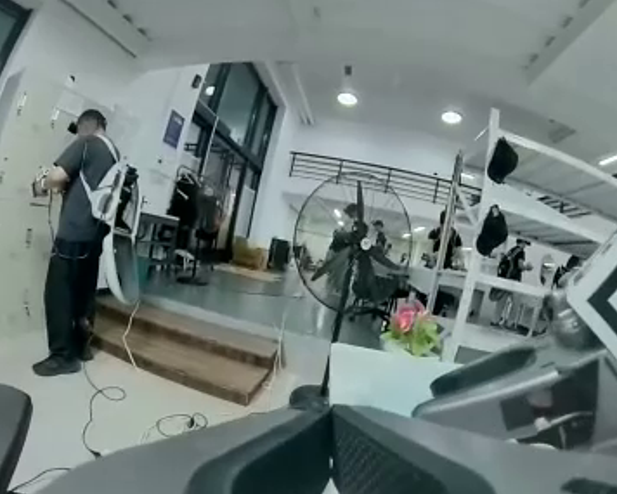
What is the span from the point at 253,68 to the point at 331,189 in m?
5.590

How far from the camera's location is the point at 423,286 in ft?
7.531

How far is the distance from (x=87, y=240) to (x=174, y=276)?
2122mm

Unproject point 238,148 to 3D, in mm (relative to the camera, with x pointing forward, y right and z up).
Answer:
(5360, -1469, 2080)

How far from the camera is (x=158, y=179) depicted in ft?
10.280

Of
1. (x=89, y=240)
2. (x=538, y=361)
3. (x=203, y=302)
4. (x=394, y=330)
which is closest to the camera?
(x=538, y=361)

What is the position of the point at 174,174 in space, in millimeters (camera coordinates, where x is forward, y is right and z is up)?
(3426, -1843, 1027)

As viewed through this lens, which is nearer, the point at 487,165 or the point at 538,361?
the point at 538,361

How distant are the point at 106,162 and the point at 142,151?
5.760 feet

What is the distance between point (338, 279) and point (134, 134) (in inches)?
109.62

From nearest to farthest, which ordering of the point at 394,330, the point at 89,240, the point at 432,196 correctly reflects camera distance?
the point at 394,330 → the point at 89,240 → the point at 432,196

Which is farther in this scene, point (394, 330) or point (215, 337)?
point (215, 337)

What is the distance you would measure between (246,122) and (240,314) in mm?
4893

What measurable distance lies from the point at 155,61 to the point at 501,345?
3956 mm

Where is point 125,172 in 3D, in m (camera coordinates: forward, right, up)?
(1.385, -1.072, 0.459)

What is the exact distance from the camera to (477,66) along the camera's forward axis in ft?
5.732

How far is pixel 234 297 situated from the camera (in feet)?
9.363

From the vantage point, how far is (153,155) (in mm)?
2956

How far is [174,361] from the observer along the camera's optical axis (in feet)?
4.948

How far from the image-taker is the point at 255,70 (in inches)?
213.72

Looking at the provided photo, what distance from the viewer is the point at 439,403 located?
14.0cm

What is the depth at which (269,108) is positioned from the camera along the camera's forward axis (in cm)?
662.8

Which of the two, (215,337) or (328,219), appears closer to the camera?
(328,219)
